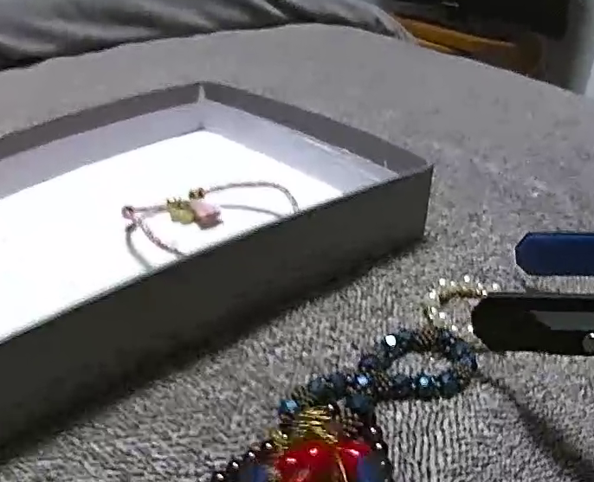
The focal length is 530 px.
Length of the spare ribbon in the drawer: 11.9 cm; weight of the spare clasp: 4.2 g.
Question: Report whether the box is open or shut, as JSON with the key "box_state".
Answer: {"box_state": "open"}

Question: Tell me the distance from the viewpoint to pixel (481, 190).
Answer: The z-distance from the camera to pixel (481, 190) is 29.5 centimeters.

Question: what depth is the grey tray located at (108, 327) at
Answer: Seen from the camera, the grey tray located at (108, 327) lies at a depth of 14.3 centimeters.

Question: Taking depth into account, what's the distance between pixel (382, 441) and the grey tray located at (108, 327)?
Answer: Going straight from pixel (382, 441) to the grey tray located at (108, 327) covers 8.3 centimeters.

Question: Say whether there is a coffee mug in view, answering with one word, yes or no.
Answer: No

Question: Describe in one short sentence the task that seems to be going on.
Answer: The gripper seems to be sorting beaded jewellery, probably moving pieces into the box.

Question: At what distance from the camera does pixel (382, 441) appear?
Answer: Along the camera's viewing axis, pixel (382, 441) is 13.7 centimeters out.

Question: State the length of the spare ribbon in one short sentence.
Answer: The spare ribbon is 11.9 cm long.

